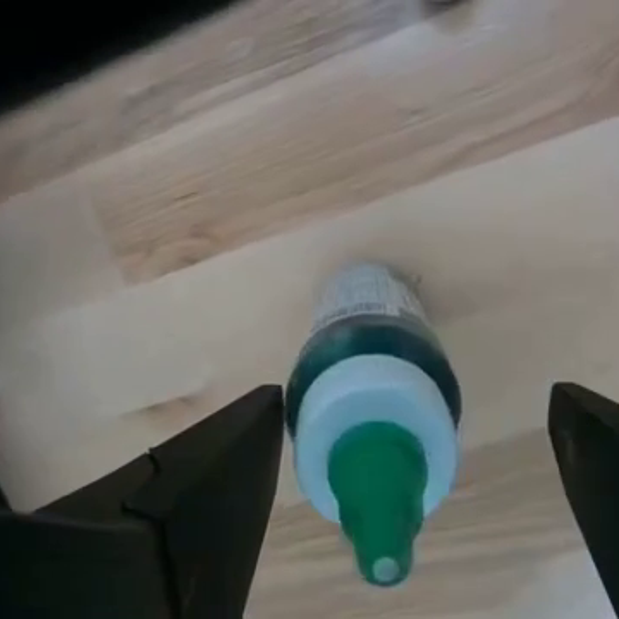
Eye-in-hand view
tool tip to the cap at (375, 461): 2.1 cm
